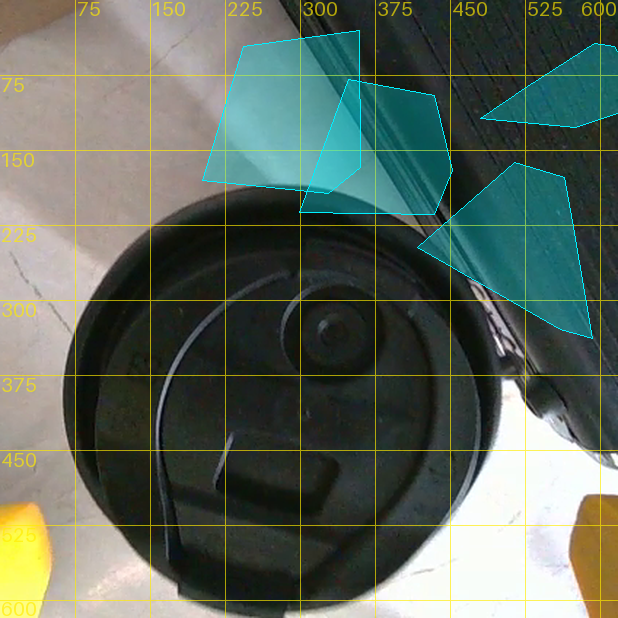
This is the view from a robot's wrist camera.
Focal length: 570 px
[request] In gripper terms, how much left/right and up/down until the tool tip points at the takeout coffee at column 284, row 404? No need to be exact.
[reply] 0cm to the left, then 1cm up
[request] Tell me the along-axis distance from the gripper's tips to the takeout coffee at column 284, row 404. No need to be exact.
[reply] 2cm
